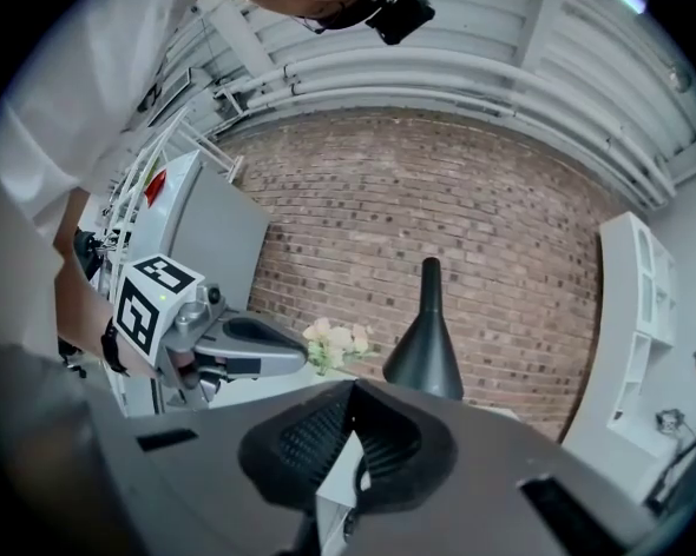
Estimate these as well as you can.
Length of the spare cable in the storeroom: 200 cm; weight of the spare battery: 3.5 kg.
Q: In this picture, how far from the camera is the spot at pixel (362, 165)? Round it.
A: Roughly 100 cm.
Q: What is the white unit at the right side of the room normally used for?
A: Storing or displaying things
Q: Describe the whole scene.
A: The view is a wide, rounded fisheye image of a room with a brick wall and white pipes running along the top. On the left, a person in a white top holds a grey gripper with black-and-white square markers on it. Pale flowers and a dark cone-shaped object with a long neck are in the middle, with a white shelf unit on the right and part of another gripper across the bottom.
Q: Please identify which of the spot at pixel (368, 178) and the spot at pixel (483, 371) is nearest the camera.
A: The spot at pixel (483, 371) is closer.
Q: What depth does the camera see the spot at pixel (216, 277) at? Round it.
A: Roughly 74 cm from the viewpoint.
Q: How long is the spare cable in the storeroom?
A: 200 cm
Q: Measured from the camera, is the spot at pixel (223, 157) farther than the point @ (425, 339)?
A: yes
